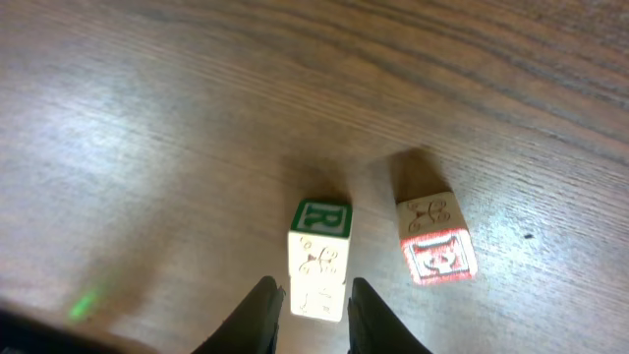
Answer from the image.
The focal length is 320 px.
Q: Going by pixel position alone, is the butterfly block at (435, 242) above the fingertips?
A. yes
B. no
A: A. yes
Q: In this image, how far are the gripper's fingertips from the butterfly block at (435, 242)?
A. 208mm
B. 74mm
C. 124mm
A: B. 74mm
